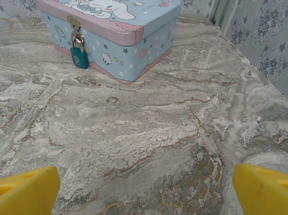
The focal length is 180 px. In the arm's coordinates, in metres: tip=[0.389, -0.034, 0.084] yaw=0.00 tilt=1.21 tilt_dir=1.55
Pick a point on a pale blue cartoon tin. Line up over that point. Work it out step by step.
Pale blue cartoon tin: at (135, 49)
Going straight down, the gripper lands at: (142, 206)
Offset right in the image: about -0.011 m
Offset up in the image: about 0.154 m
Image right, in the arm's axes = (cos(yaw), sin(yaw)) = (cos(0.00), sin(0.00)) = (1.000, 0.000)
Image up, in the arm's axes = (-sin(yaw), cos(yaw)) = (0.000, 1.000)
Move = offset right * image right + offset up * image up = -0.011 * (1.000, 0.000) + 0.154 * (0.000, 1.000) = (-0.011, 0.154) m
Target = tip + move = (0.389, -0.034) + (-0.011, 0.154) = (0.378, 0.120) m
Distance to move = sqrt((-0.011)^2 + 0.154^2) = 0.154 m
Already lined up (within 0.02 m)? 0.154 >= 0.02, so no
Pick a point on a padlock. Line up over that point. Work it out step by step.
Padlock: at (79, 55)
Going straight down, the gripper lands at: (142, 206)
Offset right in the image: about -0.089 m
Offset up in the image: about 0.181 m
Image right, in the arm's axes = (cos(yaw), sin(yaw)) = (cos(0.00), sin(0.00)) = (1.000, 0.000)
Image up, in the arm's axes = (-sin(yaw), cos(yaw)) = (0.000, 1.000)
Move = offset right * image right + offset up * image up = -0.089 * (1.000, 0.000) + 0.181 * (0.000, 1.000) = (-0.089, 0.181) m
Target = tip + move = (0.389, -0.034) + (-0.089, 0.181) = (0.300, 0.147) m
Distance to move = sqrt((-0.089)^2 + 0.181^2) = 0.202 m
Already lined up (within 0.02 m)? 0.202 >= 0.02, so no
